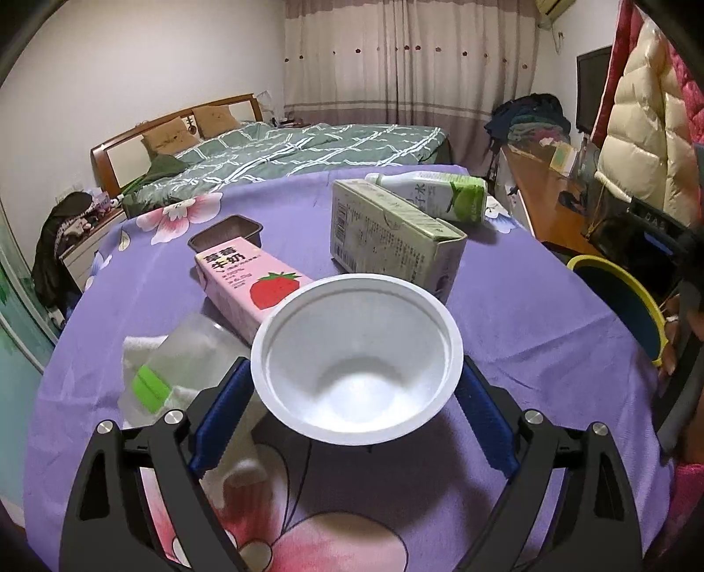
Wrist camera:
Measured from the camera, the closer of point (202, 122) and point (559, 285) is point (559, 285).
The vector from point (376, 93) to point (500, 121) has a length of 142 centimetres.
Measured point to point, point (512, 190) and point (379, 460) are 147 centimetres apart.
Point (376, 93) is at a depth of 241 centimetres.
